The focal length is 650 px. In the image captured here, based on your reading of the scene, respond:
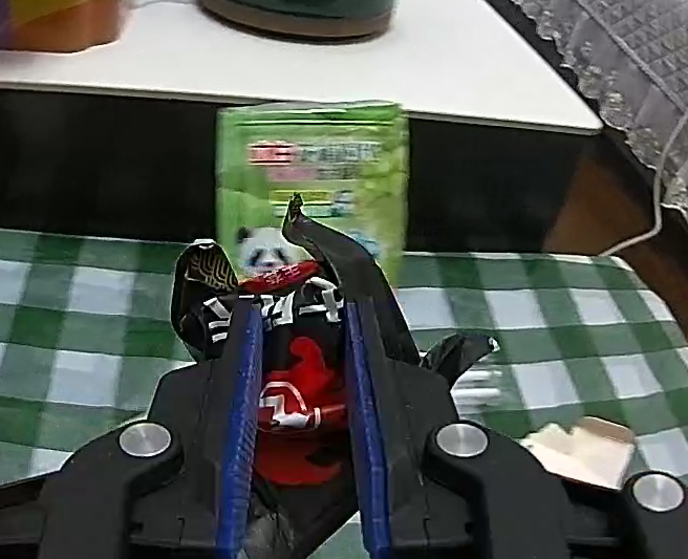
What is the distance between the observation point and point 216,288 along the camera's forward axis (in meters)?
0.137

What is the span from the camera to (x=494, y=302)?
0.383 meters

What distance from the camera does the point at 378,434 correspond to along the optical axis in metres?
0.087

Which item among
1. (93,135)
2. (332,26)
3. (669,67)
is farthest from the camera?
(669,67)

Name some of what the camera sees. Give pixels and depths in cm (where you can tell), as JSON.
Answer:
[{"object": "black-and-red wrapper", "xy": [296, 395], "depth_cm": 11.8}, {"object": "green panda pouch", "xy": [312, 186]}]

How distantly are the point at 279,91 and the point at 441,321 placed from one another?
0.156m

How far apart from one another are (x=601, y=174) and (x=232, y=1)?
100.7 centimetres

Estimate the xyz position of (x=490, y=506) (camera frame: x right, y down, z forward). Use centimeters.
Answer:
(1.7, 2.7, 7.2)

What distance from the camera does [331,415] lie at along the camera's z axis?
0.115 meters

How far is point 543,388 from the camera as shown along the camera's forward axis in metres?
0.340

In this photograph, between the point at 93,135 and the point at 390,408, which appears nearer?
the point at 390,408

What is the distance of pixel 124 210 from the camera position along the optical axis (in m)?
0.353

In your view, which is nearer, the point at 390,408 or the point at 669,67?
the point at 390,408

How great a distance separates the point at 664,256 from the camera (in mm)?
1014

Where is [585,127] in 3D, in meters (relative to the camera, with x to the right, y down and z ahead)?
(0.147, -0.087, 0.364)

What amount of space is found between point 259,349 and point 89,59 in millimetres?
277

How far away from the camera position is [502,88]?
0.385 m

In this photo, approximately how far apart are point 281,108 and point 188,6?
144mm
